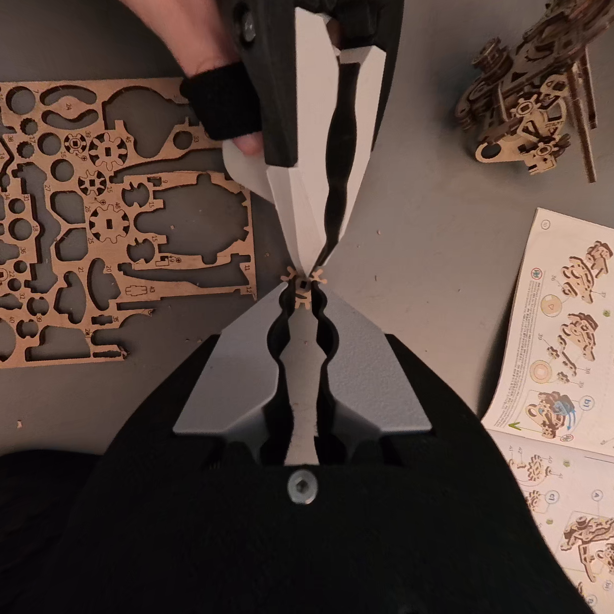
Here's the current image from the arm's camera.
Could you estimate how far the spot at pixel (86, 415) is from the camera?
6.4 in
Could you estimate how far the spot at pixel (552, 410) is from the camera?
6.7 in
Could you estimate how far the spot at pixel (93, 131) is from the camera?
6.0 in
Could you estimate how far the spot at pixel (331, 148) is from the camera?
5.1 in
